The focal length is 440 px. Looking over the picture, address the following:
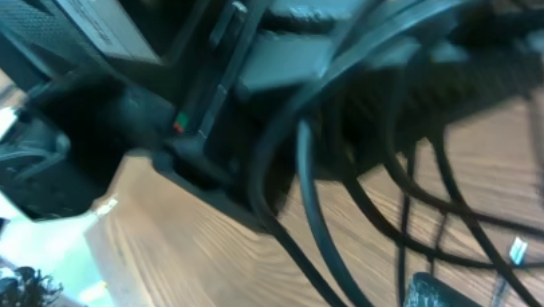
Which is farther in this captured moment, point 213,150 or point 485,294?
point 485,294

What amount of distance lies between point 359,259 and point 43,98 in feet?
1.603

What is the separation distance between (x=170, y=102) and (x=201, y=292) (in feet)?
1.985

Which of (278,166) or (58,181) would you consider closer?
(278,166)

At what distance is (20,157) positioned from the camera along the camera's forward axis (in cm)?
22.7

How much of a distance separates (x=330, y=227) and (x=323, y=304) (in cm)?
12.3

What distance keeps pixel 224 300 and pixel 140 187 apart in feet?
1.514

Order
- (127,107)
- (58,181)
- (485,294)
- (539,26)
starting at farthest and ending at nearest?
(485,294) → (58,181) → (127,107) → (539,26)

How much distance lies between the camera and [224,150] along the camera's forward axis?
0.439ft

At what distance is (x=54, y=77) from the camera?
0.201 m

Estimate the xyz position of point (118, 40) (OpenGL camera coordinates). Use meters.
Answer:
(-0.042, 0.031, -0.115)

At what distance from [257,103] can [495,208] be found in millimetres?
521

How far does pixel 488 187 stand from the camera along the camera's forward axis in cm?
59.0

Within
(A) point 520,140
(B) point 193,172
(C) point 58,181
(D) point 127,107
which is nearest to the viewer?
(B) point 193,172

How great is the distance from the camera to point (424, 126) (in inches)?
5.48

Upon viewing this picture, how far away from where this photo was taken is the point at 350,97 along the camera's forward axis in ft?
0.455

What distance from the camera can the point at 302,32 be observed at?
0.137m

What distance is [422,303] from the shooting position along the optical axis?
0.089 m

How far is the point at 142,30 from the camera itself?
109mm

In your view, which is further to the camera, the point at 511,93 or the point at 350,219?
the point at 350,219

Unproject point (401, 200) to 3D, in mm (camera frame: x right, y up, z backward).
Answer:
(180, -65, -635)

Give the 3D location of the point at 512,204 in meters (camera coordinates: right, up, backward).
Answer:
(0.291, -0.061, -0.559)

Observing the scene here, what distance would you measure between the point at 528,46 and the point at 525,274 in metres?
0.472
